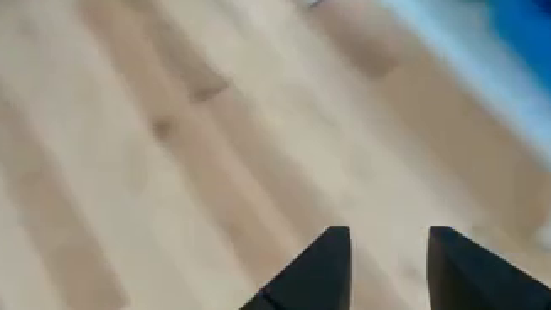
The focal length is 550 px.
**Question:** Check: the surface at (x=438, y=167) nearer than 30 centimeters to camera? (Y/N)
**Answer:** N

**Question:** Can you tell if the surface at (x=391, y=285) is closer to the camera than the surface at (x=477, y=307)? (Y/N)
**Answer:** N

**Question:** For this image, determine the depth of the surface at (x=351, y=19). Roughly is fine.
**Answer:** 51 centimeters

**Question:** closer one? the surface at (x=540, y=27) / the surface at (x=34, y=216)
**Answer:** the surface at (x=540, y=27)

**Question:** How far is the surface at (x=106, y=272) from me, looking through this camera? Roughly is fine.
**Answer:** 46 centimeters

**Question:** How far is the surface at (x=477, y=307) from the surface at (x=106, y=272)? Roughly is fine.
**Answer:** 43 centimeters

**Question:** Work out how far the surface at (x=351, y=19) is from the surface at (x=391, y=285). Roughly is fine.
**Answer:** 25 centimeters

